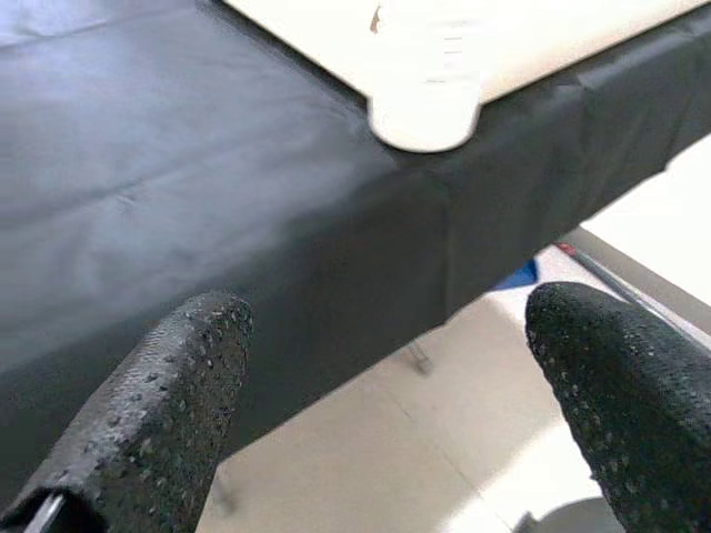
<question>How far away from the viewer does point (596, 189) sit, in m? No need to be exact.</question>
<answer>It's about 0.35 m away.</answer>
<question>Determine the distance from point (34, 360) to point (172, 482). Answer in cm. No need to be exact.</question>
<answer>roughly 15 cm</answer>
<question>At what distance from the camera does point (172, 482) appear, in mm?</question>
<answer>I'd say 63 mm.</answer>
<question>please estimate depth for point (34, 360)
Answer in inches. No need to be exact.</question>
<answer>Depth: 7 in.</answer>
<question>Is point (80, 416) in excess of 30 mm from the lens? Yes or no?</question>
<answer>Yes.</answer>
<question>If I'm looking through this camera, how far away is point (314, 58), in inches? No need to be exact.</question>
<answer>Depth: 11 in.</answer>
